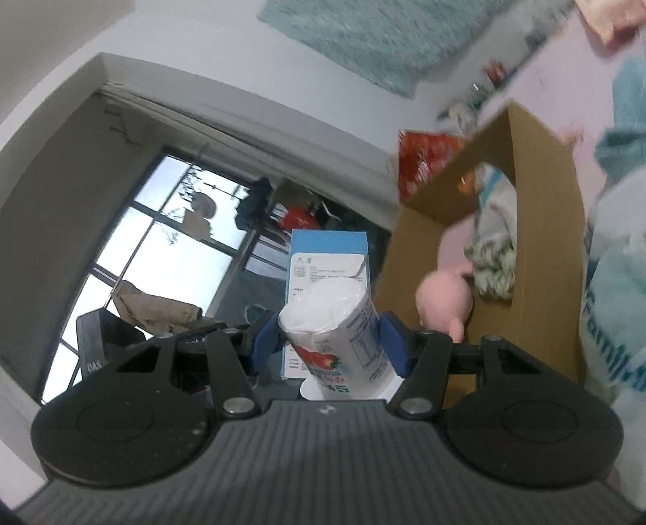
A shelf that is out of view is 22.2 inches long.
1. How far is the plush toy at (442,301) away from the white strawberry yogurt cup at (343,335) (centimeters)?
About 31.2 cm
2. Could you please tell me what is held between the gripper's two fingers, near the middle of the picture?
It is a white cup-shaped container with a red picture and printed text on its side.
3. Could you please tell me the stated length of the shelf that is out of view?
The shelf's stated length is 22.2 inches.
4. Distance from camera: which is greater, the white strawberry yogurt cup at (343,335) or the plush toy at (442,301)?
The plush toy
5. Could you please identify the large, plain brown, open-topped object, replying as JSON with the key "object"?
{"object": "cardboard box"}
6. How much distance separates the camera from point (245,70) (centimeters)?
About 158.5 cm
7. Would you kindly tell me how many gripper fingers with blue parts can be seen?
There are two gripper fingers with blue parts.
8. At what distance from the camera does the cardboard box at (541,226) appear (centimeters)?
About 22.4 cm
